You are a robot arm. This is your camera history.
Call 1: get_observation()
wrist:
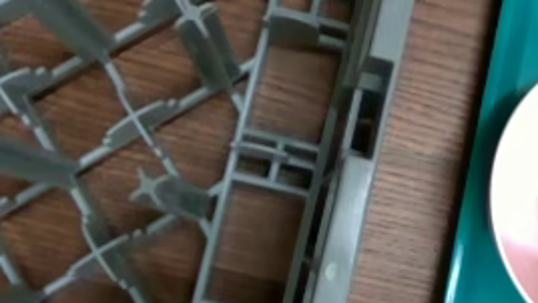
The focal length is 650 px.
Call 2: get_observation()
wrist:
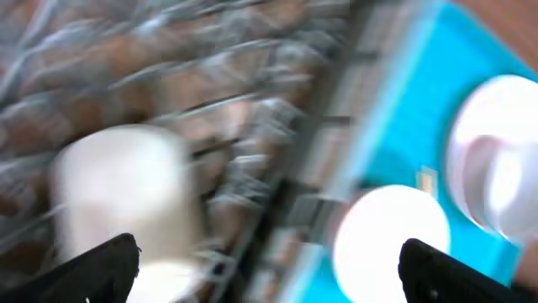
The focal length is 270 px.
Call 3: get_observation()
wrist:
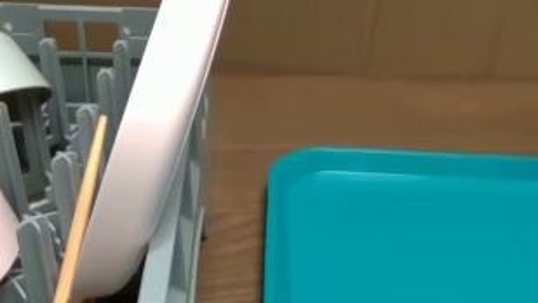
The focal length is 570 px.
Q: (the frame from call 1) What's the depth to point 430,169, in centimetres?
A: 28.2
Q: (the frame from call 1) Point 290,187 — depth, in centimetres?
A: 26.9
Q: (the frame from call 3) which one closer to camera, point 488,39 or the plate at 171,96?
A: plate at 171,96
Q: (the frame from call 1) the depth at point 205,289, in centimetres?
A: 26.5
